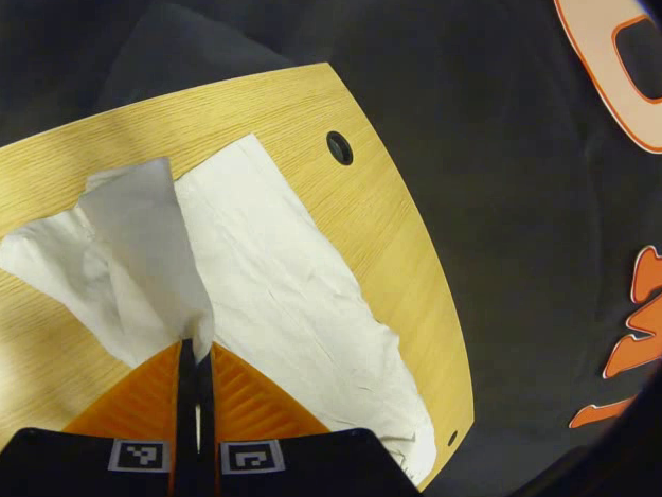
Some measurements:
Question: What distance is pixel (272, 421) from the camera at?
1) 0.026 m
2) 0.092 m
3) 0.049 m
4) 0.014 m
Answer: 2)

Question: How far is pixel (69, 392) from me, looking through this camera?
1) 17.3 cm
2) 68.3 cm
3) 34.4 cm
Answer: 1)

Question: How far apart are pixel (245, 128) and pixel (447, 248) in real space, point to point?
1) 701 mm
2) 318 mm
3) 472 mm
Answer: 3)

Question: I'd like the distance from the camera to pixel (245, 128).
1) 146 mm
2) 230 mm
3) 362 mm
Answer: 3)

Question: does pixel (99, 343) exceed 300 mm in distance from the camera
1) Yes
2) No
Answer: 2)

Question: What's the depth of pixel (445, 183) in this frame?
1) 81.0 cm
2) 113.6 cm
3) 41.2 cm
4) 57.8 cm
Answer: 4)

